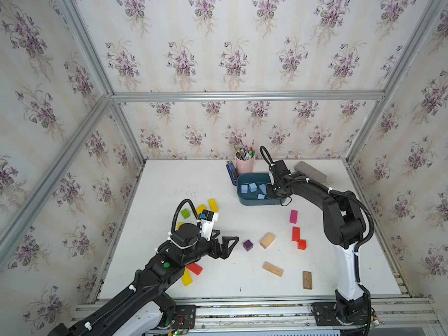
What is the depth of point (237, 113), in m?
1.065
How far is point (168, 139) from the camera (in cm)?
115.4
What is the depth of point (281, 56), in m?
0.880
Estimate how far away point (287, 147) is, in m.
1.221
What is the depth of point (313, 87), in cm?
97.9
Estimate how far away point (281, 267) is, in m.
0.859
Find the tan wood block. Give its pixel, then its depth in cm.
(270, 237), 91.9 cm
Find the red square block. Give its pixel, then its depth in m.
(302, 244), 0.902 m
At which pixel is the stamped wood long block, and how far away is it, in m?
(268, 267), 0.844 m
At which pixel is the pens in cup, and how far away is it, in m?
(244, 154), 1.125 m
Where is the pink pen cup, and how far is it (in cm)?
(242, 166), 113.2 cm
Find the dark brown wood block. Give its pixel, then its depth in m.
(307, 276), 0.826 m
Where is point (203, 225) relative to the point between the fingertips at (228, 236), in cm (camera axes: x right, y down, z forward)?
-7.4, -5.5, -8.1
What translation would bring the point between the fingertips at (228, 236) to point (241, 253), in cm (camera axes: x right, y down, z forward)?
4.5, 10.4, 13.3
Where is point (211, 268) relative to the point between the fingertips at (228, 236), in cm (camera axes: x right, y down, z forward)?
-7.0, 14.9, 8.3
